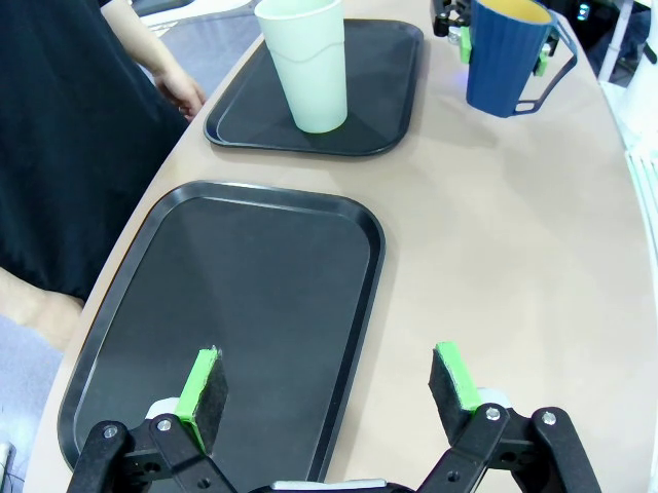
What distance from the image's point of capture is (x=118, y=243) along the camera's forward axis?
396mm

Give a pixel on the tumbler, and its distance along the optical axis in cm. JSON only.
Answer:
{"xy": [303, 64], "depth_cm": 34.0}

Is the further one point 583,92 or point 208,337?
point 583,92

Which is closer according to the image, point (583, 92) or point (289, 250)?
point (289, 250)

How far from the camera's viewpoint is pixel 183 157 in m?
0.451

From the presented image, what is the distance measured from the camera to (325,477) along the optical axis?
24.0 cm

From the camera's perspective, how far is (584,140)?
0.383 meters

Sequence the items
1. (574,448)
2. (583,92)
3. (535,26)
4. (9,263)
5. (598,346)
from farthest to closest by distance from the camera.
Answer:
(583,92), (9,263), (598,346), (535,26), (574,448)

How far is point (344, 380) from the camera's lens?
27.6 cm

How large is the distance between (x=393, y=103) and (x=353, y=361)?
1.069 ft

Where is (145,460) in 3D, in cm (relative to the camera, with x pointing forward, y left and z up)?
(8.6, 5.2, -5.9)

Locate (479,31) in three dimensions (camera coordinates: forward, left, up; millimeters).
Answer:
(265, -132, 194)

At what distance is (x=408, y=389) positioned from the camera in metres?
0.276

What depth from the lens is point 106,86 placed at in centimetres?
38.6

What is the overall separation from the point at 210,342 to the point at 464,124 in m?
0.373

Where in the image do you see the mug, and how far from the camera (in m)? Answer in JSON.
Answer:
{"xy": [508, 57], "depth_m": 0.267}

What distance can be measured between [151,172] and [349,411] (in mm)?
418

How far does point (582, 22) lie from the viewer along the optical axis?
1.657m

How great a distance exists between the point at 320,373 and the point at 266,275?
0.345 feet
